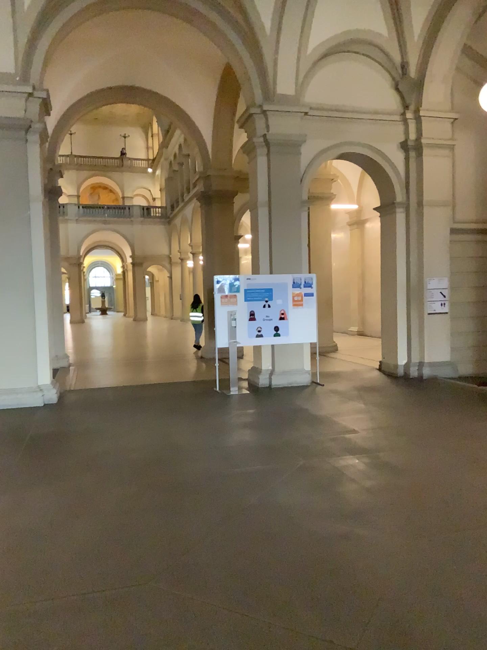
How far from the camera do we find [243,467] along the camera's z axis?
4.88 meters

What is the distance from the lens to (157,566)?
3.12 metres

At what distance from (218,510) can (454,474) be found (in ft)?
6.65

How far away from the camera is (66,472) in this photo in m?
4.80

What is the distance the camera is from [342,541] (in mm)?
3389

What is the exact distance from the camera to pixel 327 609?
8.72ft

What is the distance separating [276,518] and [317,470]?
41.8 inches

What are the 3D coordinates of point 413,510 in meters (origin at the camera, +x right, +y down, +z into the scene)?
(1.21, 1.36, 3.82)

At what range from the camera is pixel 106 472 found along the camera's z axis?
4801mm

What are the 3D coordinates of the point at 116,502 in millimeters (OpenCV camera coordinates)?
(-957, 1405, 4102)

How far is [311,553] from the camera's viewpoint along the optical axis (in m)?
3.24

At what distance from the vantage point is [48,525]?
371 centimetres

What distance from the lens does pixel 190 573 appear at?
9.93ft

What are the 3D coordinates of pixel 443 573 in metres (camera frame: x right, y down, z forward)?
(1.11, 1.41, 2.97)
